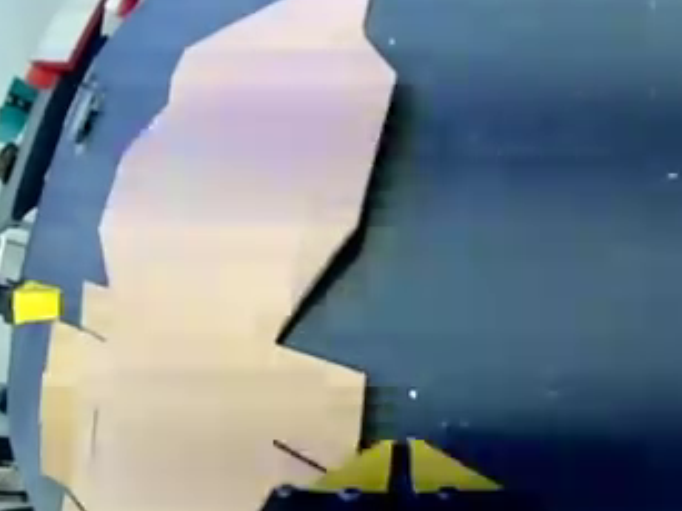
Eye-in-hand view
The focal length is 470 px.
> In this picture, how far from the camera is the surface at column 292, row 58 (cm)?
approximately 22.3 centimeters
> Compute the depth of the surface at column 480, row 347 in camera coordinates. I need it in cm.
approximately 12.3 centimeters
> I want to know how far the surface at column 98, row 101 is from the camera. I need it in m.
approximately 0.536 meters
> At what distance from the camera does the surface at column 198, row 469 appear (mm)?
approximately 193 millimeters
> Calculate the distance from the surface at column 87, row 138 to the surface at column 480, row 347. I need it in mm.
approximately 556 millimeters
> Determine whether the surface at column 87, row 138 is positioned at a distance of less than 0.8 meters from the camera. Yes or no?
yes
